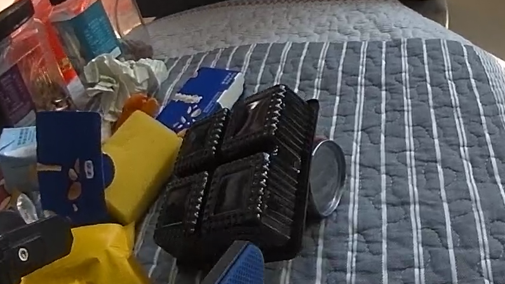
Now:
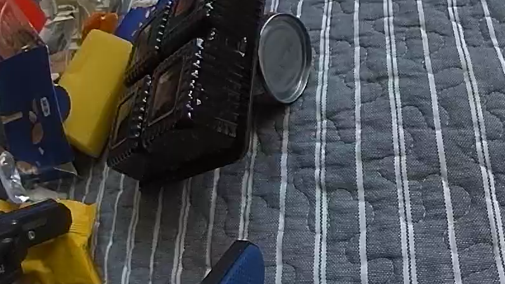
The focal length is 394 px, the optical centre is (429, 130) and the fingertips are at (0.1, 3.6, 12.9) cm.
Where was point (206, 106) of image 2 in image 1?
[268, 210]
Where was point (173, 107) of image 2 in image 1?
[241, 207]
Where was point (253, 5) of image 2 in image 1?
[305, 130]
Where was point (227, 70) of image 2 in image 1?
[284, 183]
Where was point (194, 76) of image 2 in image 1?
[262, 184]
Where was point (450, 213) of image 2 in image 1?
out of view
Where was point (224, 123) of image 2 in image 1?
[280, 226]
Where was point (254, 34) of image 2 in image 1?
[306, 155]
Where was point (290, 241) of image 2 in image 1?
out of view
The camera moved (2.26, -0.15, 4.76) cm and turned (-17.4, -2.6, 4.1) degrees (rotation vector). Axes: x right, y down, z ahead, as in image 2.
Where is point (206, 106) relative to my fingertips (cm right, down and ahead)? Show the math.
Same point in image 1: (268, 210)
Lens distortion: too large to triangulate
Depth ≈ 14.6 cm
Right of the camera ≈ -9.4 cm
Down from the camera ≈ -1.0 cm
From the fingertips = (right, down, depth) - fingertips = (-9.4, -1.0, 14.6) - (0.1, 3.6, 12.9) = (-9.5, -4.6, 1.7) cm
Is that point where the fingertips would close? no
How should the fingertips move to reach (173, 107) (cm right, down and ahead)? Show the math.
Same point in image 1: (241, 207)
Lens distortion: too large to triangulate
Depth ≈ 14.3 cm
Right of the camera ≈ -11.0 cm
Down from the camera ≈ -1.0 cm
From the fingertips = (right, down, depth) - fingertips = (-11.0, -1.0, 14.3) - (0.1, 3.6, 12.9) = (-11.1, -4.6, 1.4) cm
Is that point where the fingertips would close? no
